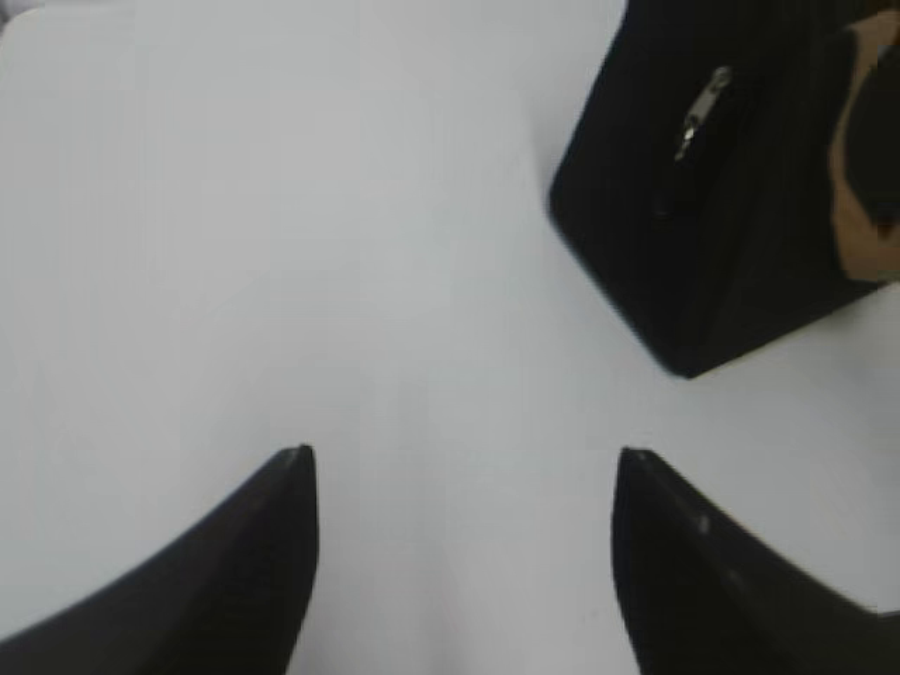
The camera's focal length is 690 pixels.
[request] How far the fingers are from the zipper located at column 703, row 114? Report lengths in meters. Answer in JSON.
[reply] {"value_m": 0.238}
